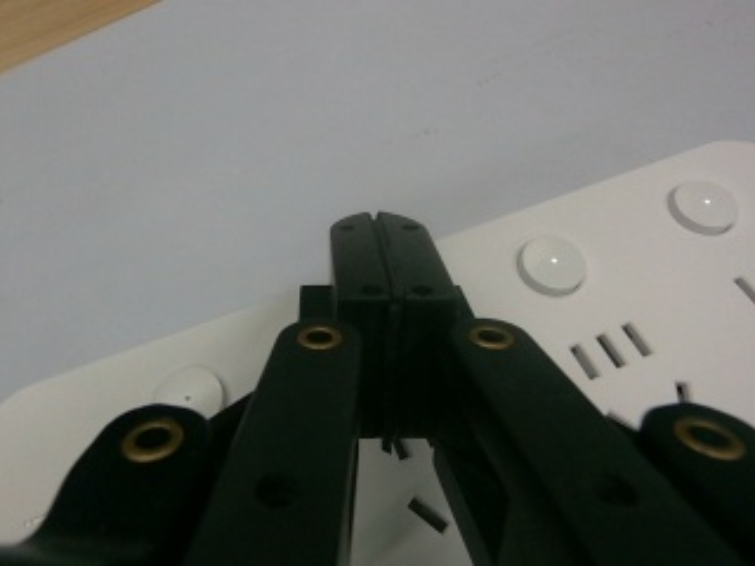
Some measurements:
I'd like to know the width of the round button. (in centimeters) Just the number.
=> 1.6
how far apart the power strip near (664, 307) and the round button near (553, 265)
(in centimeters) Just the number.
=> 2.5
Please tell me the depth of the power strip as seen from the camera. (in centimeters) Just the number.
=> 11.2
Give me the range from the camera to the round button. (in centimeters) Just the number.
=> 11.6
